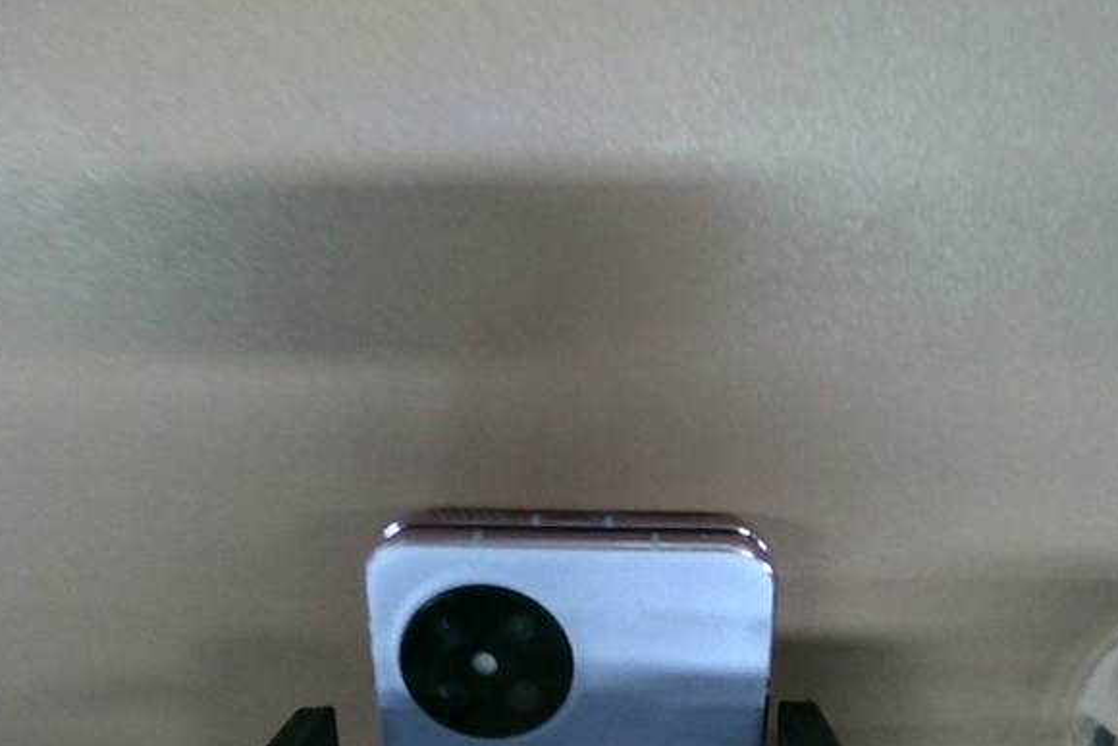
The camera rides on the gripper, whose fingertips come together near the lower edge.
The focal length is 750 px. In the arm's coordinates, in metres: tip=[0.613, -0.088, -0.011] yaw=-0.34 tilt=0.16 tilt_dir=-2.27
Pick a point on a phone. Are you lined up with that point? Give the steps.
Phone: pixel (571, 660)
Going straight down, the gripper lands at: (558, 717)
Offset right in the image ≈ 0.005 m
Offset up in the image ≈ 0.027 m
Image right, in the arm's axes = (cos(yaw), sin(yaw)) = (cos(-0.34), sin(-0.34)) = (0.943, -0.333)
Image up, in the arm's axes = (-sin(yaw), cos(yaw)) = (0.333, 0.943)
Move = offset right × image right + offset up × image up = 0.005 × (0.943, -0.333) + 0.027 × (0.333, 0.943) = (0.014, 0.024) m
Goal = tip + move = (0.613, -0.088) + (0.014, 0.024) = (0.627, -0.064) m
Distance to move = √(0.014² + 0.024²) = 0.028 m
Lined up (within 0.02 m)? 0.028 ≥ 0.02, so no
